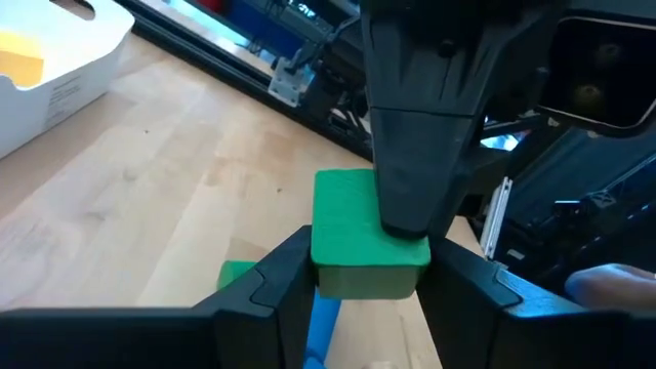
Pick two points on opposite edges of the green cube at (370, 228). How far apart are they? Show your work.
Actual size ≈ 3.7 cm
Endpoints: (370, 170), (370, 298)
Size in the image = 298 − 170 = 128 px
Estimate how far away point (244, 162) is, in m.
0.389
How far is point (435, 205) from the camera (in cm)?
8.5
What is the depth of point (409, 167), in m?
0.090
